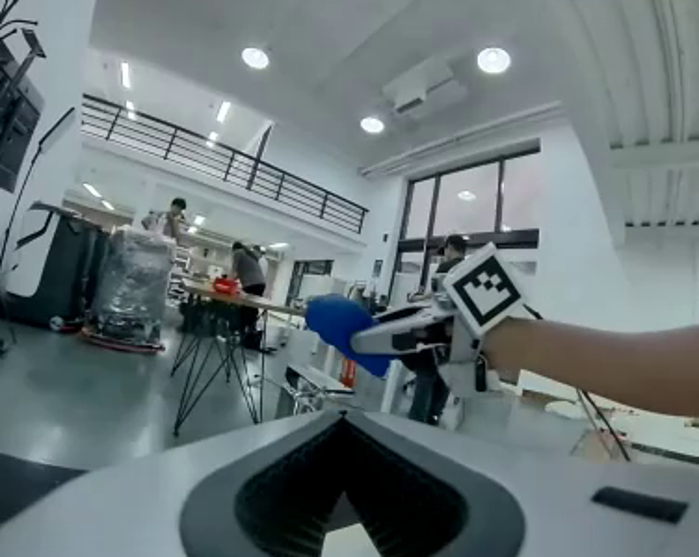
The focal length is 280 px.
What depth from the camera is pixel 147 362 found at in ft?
6.318

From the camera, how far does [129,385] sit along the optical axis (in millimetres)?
1464

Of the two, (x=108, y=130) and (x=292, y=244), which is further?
(x=292, y=244)

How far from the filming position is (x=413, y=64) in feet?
15.299

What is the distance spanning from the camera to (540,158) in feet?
14.781

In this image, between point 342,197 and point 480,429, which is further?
point 342,197

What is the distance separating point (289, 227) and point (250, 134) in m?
3.168

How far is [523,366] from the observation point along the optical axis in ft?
0.834

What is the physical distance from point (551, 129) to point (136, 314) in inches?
257.84

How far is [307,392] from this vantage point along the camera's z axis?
0.298 metres

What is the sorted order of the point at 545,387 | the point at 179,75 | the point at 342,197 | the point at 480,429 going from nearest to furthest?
the point at 480,429 < the point at 545,387 < the point at 179,75 < the point at 342,197

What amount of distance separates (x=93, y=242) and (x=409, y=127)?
6.867 meters

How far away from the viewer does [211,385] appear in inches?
76.51

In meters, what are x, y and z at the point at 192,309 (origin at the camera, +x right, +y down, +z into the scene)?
(-2.236, 0.440, 3.660)

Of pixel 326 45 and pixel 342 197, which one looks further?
pixel 342 197

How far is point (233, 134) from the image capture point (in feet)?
22.976

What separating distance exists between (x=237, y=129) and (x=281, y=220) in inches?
127.06

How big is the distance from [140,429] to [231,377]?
1172 mm

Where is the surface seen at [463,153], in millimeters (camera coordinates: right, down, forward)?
(2439, -2670, 5452)

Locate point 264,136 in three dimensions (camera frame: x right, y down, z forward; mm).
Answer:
(-2082, -3535, 6336)

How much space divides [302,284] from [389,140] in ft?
16.155

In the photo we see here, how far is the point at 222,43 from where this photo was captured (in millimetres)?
4485

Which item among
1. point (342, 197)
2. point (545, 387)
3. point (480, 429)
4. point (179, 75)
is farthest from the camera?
point (342, 197)
